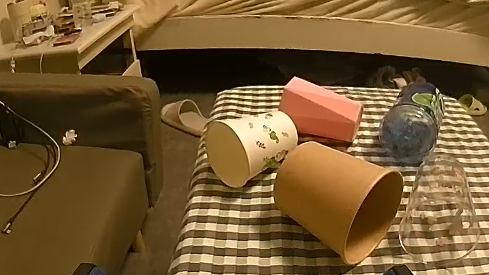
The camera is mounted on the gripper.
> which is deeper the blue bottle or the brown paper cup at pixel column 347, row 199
the blue bottle
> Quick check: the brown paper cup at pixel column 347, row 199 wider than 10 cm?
no
